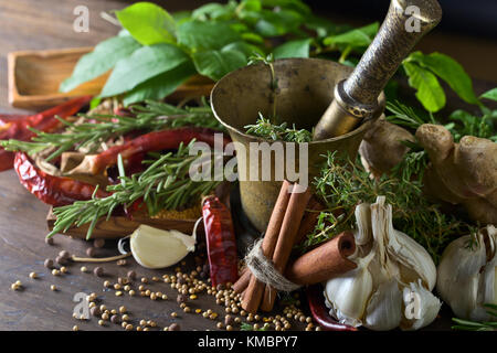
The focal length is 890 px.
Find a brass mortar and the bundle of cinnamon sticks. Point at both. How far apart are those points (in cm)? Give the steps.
Brass mortar: pixel (291, 107), depth ≈ 52.9 cm
Bundle of cinnamon sticks: pixel (283, 245), depth ≈ 48.2 cm
Offset in the image plane ≈ 7.8 cm
Depth offset = 52.9 - 48.2 = 4.7 cm
Straight-line distance = √(offset in the image plane² + depth offset²) = √(7.8² + 4.7²) = 9.1 cm
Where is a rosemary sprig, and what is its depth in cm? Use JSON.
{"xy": [136, 188], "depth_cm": 52.7}
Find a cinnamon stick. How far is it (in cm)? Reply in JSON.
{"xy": [267, 248], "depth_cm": 48.8}
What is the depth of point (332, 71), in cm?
52.0
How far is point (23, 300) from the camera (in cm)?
49.5
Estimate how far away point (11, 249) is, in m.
0.53
